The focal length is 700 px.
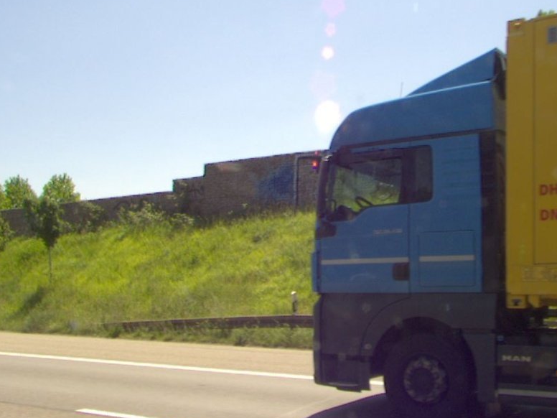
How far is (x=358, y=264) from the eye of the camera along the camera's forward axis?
775cm

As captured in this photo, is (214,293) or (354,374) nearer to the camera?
(354,374)

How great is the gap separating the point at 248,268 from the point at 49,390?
47.3 ft

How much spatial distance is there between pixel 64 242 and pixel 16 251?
10.3 ft

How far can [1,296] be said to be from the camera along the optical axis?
3186 cm

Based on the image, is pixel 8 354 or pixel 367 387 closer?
pixel 367 387

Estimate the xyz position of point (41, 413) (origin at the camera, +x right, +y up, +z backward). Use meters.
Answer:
(-2.79, -2.31, -8.19)

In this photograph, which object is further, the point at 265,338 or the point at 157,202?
the point at 157,202

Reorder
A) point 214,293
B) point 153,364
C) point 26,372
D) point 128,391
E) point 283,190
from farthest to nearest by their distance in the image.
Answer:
point 283,190
point 214,293
point 153,364
point 26,372
point 128,391

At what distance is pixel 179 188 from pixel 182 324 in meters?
14.4

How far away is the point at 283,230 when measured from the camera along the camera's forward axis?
86.9 ft

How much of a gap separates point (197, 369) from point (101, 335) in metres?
9.12

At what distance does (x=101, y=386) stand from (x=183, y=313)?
500 inches

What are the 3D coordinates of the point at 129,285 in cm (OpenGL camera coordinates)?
(-575, -288, -2732)

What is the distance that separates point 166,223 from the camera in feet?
106

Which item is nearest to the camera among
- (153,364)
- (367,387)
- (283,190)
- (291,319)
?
(367,387)

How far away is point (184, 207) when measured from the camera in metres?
32.7

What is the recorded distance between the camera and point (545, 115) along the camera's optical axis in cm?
681

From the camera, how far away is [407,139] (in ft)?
25.1

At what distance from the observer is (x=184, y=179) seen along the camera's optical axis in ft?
108

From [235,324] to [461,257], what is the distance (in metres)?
11.9

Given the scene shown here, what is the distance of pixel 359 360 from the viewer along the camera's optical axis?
784cm

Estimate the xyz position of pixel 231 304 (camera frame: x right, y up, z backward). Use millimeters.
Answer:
(-1503, -2939, -22473)
